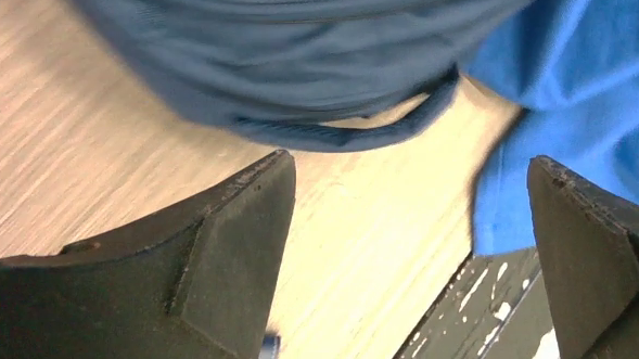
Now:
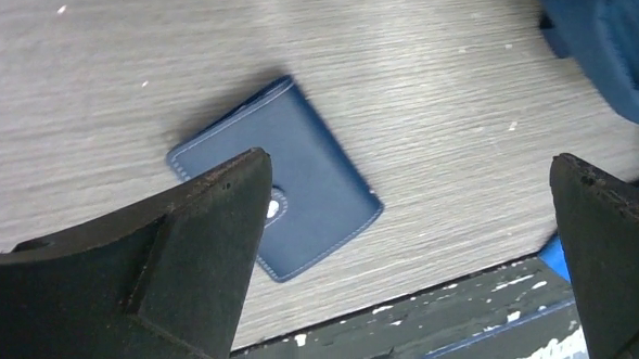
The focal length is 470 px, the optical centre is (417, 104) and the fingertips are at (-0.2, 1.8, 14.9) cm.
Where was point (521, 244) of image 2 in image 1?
[453, 252]
